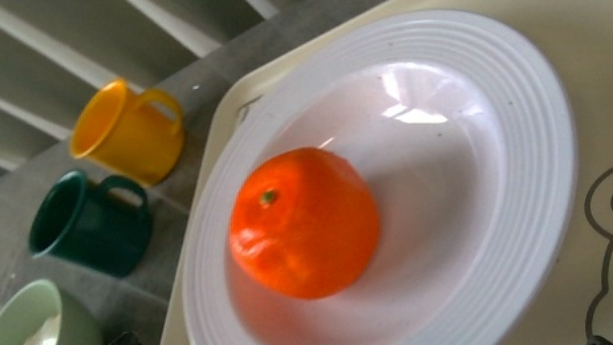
Q1. How wide does the orange at column 305, row 222 measure?
a: 50 millimeters b: 104 millimeters c: 72 millimeters d: 34 millimeters
A1. c

Q2. the depth at the orange at column 305, row 222?
a: 2451 millimeters b: 513 millimeters c: 235 millimeters d: 1121 millimeters
A2. c

